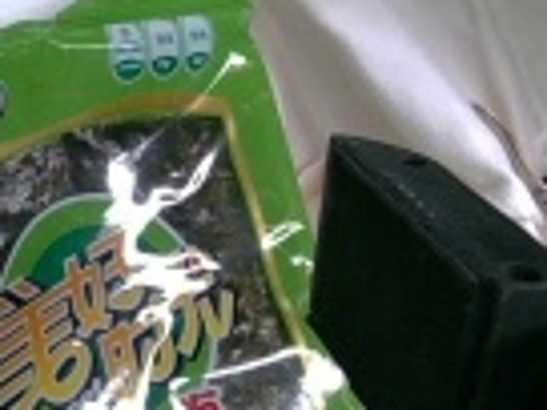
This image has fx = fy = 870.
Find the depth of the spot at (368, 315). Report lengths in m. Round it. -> 0.10
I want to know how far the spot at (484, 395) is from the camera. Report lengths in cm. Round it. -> 9
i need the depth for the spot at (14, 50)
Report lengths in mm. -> 152
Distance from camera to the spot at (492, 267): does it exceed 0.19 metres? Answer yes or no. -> no
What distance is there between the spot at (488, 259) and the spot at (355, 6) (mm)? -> 160
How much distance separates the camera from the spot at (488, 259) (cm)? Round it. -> 9
